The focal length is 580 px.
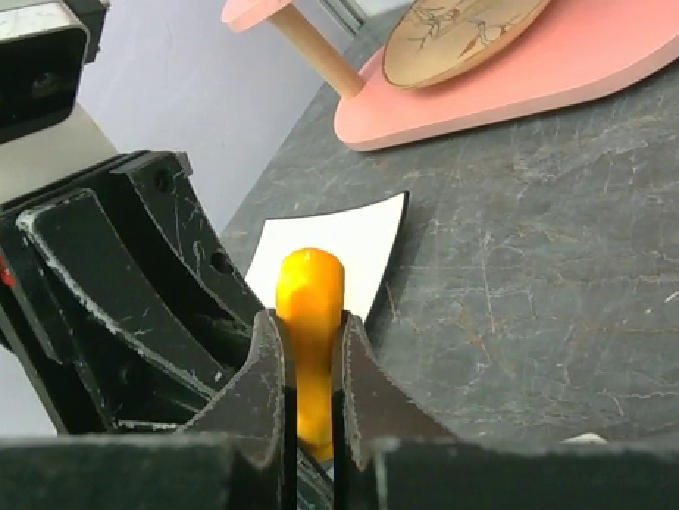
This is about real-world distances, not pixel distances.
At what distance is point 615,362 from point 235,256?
1.584 feet

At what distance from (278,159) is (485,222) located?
16.19 inches

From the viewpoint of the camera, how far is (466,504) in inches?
1.46

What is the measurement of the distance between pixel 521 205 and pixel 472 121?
0.099 meters

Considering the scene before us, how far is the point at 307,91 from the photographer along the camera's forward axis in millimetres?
875

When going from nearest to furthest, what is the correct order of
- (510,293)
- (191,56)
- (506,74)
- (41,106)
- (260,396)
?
(260,396), (41,106), (510,293), (506,74), (191,56)

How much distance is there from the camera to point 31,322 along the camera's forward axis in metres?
0.164

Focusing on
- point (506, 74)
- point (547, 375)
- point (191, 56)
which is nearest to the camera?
point (547, 375)

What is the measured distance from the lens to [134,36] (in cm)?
74.0

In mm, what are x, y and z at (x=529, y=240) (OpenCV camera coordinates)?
(126, -10, 385)

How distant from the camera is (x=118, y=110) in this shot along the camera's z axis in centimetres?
74.0

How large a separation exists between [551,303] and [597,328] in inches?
1.36

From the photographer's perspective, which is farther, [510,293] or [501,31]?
[501,31]

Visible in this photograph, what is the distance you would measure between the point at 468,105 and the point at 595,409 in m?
0.274

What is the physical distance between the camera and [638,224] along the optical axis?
13.22 inches

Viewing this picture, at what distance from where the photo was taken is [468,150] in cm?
49.1

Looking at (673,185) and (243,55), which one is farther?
(243,55)

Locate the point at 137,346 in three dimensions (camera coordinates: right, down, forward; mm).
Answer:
(-57, 26, 160)

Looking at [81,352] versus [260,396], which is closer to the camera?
[260,396]

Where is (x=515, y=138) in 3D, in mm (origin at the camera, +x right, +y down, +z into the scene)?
(138, -92, 456)

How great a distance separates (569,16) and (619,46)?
0.238 ft

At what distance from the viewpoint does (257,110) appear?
2.765 feet

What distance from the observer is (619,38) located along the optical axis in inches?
15.41
